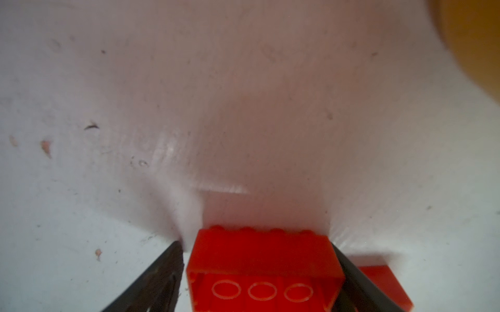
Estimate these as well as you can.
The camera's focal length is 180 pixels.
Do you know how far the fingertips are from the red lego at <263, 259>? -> 23 mm
